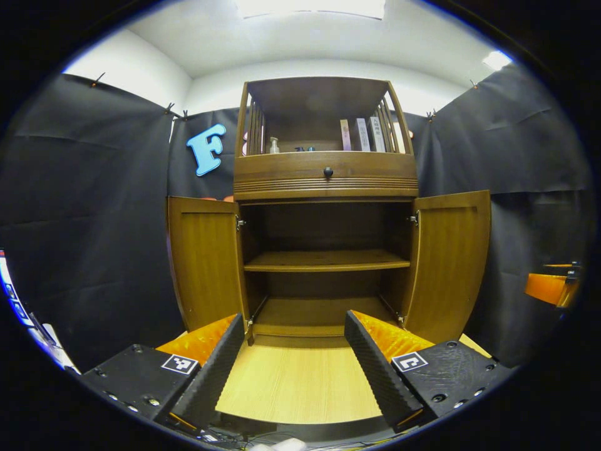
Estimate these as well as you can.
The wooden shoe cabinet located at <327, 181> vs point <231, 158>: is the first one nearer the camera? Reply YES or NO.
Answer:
YES
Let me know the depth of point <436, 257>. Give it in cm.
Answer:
Somewhere near 40.4 centimeters.
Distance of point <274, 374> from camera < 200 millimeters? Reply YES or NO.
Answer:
NO
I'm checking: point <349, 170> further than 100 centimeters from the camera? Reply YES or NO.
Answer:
NO
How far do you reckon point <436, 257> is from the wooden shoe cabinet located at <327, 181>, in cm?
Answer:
Just about 36.0 centimeters.
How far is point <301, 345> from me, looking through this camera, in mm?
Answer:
609 millimeters.
